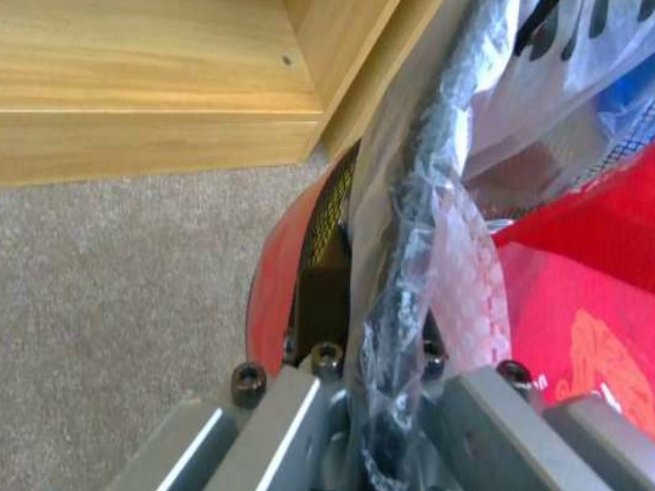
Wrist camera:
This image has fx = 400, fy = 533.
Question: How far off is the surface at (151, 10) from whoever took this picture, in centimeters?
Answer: 45.0

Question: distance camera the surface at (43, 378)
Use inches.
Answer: 13.7

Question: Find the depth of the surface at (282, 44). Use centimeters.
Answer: 55.5

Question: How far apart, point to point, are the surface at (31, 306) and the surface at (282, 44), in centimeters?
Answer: 38.6

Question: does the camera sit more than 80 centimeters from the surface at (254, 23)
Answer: No

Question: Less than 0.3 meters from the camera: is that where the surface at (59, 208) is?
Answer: No

